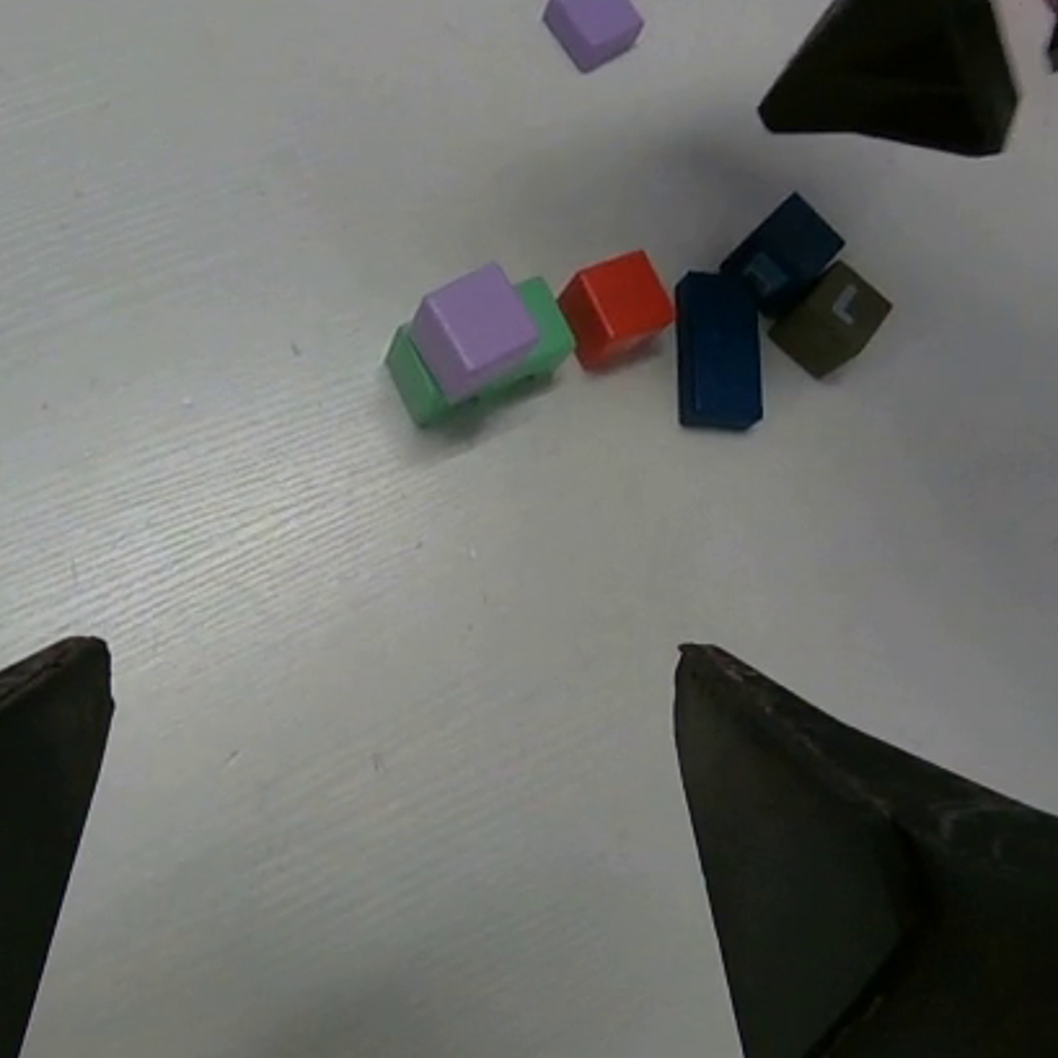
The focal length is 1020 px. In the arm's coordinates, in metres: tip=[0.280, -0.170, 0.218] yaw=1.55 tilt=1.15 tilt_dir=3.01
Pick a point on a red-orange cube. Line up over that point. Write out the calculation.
Red-orange cube: at (616, 306)
Where the gripper would land: (272, 745)
Error right in the picture ≈ 0.116 m
Error up in the picture ≈ 0.156 m
Picture right, in the arm's axes = (cos(yaw), sin(yaw)) = (cos(1.55), sin(1.55)) = (0.021, 1.000)
Picture up, in the arm's axes = (-sin(yaw), cos(yaw)) = (-1.000, 0.021)
Move = error right × picture right + error up × picture up = 0.116 × (0.021, 1.000) + 0.156 × (-1.000, 0.021) = (-0.154, 0.119) m
New position = tip + move = (0.280, -0.170) + (-0.154, 0.119) = (0.126, -0.051) m
Distance to move = √((-0.154)² + 0.119²) = 0.195 m
Lined up to begin with (within 0.02 m)? 0.195 ≥ 0.02, so no
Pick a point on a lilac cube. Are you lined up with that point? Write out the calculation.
Lilac cube: at (593, 21)
Where the gripper would land: (272, 745)
Error right in the picture ≈ 0.117 m
Error up in the picture ≈ 0.290 m
Picture right, in the arm's axes = (cos(yaw), sin(yaw)) = (cos(1.55), sin(1.55)) = (0.021, 1.000)
Picture up, in the arm's axes = (-sin(yaw), cos(yaw)) = (-1.000, 0.021)
Move = error right × picture right + error up × picture up = 0.117 × (0.021, 1.000) + 0.290 × (-1.000, 0.021) = (-0.288, 0.123) m
New position = tip + move = (0.280, -0.170) + (-0.288, 0.123) = (-0.008, -0.047) m
Distance to move = √((-0.288)² + 0.123²) = 0.313 m
Lined up (within 0.02 m)? 0.313 ≥ 0.02, so no
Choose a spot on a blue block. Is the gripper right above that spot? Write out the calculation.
Blue block: at (720, 373)
Where the gripper would land: (272, 745)
Error right in the picture ≈ 0.164 m
Error up in the picture ≈ 0.141 m
Picture right, in the arm's axes = (cos(yaw), sin(yaw)) = (cos(1.55), sin(1.55)) = (0.021, 1.000)
Picture up, in the arm's axes = (-sin(yaw), cos(yaw)) = (-1.000, 0.021)
Move = error right × picture right + error up × picture up = 0.164 × (0.021, 1.000) + 0.141 × (-1.000, 0.021) = (-0.138, 0.167) m
New position = tip + move = (0.280, -0.170) + (-0.138, 0.167) = (0.142, -0.003) m
Distance to move = √((-0.138)² + 0.167²) = 0.217 m
Lined up (within 0.02 m)? 0.217 ≥ 0.02, so no
